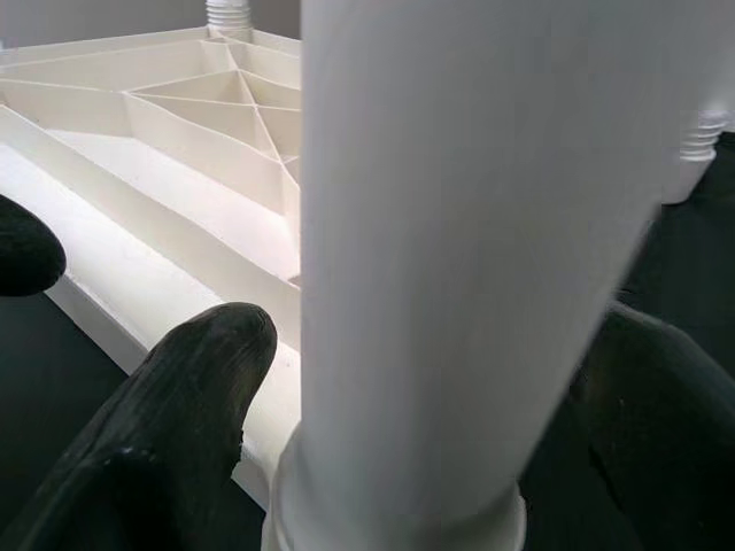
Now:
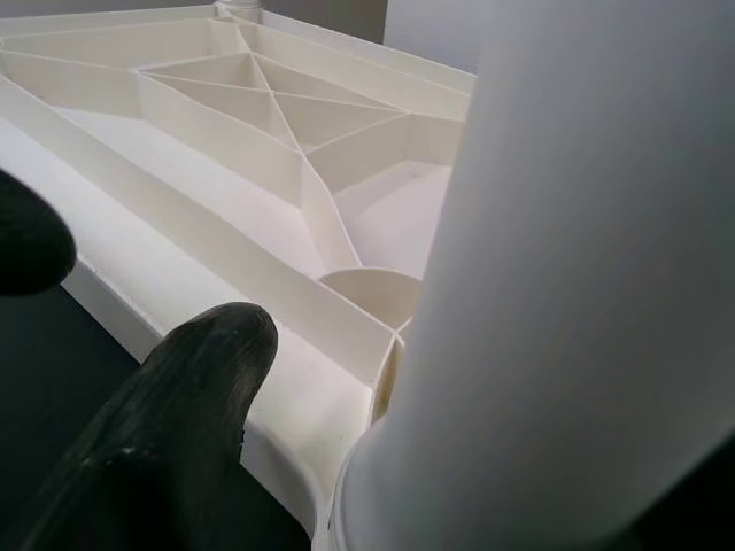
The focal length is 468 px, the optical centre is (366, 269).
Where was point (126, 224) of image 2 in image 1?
[110, 229]
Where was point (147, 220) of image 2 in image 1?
[129, 225]
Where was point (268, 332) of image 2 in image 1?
on the gripper
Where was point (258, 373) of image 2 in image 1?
on the gripper
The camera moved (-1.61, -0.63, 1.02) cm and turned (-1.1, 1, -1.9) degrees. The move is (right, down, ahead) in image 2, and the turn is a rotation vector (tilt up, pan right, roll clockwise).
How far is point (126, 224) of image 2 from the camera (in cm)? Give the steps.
In image 1: (110, 229)
Lens distortion: small
Without the rotation = (110, 229) rotated by (1.1, -1, 1.9) degrees = (100, 211)
Parallax in x = 100 - 126 = -26 px
Pixels from centre = 100 - 366 = -266 px
Depth = (focal length · move right - pixels from centre · move ahead) / parallax = (468 · (-1.61) - (-266) · 1.02) / (-26) = (-753.48 - (-271.32)) / (-26) = -482.16 / (-26) = 18.5 cm
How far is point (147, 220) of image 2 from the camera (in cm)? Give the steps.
In image 1: (129, 225)
Lens distortion: small
Without the rotation = (129, 225) rotated by (1.1, -1, 1.9) degrees = (120, 207)
Parallax in x = 120 - 147 = -27 px
Pixels from centre = 120 - 366 = -246 px
Depth = (focal length · move right - pixels from centre · move ahead) / parallax = (468 · (-1.61) - (-246) · 1.02) / (-27) = (-753.48 - (-250.92)) / (-27) = -502.56 / (-27) = 18.6 cm
